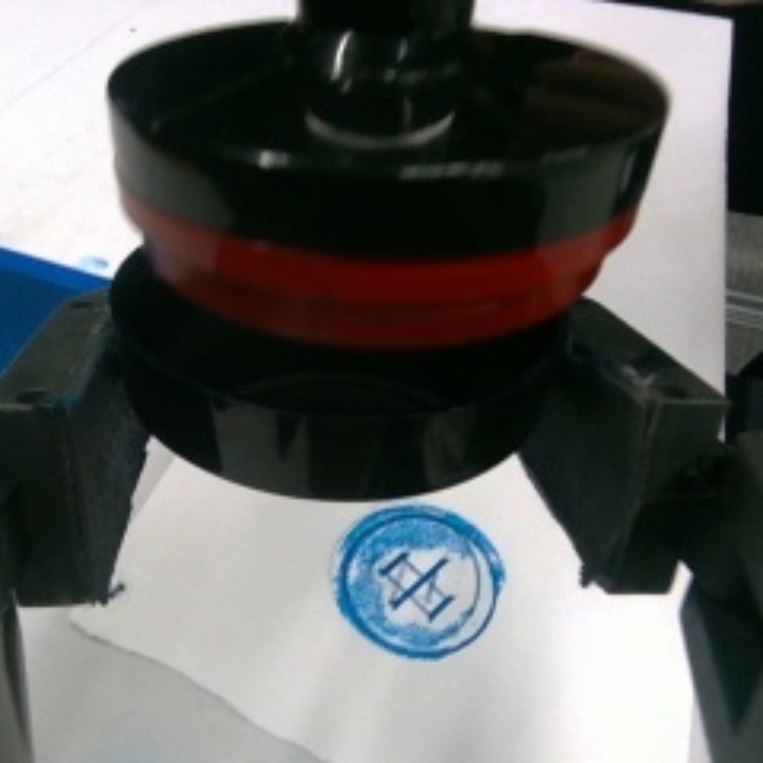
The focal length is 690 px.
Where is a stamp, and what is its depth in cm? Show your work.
Position in the image: (418, 561)
Edges: (350, 535), (485, 624)
Apparent size = √((485 − 350)² + (624 − 535)²) = 162 px
Actual size ≈ 4.1 cm
Depth = focal length × actual size / apparent size = 690 × 4.1 / 162 = 17.5 cm
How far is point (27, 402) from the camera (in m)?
0.074
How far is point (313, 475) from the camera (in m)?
0.076
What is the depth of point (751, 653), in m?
0.066
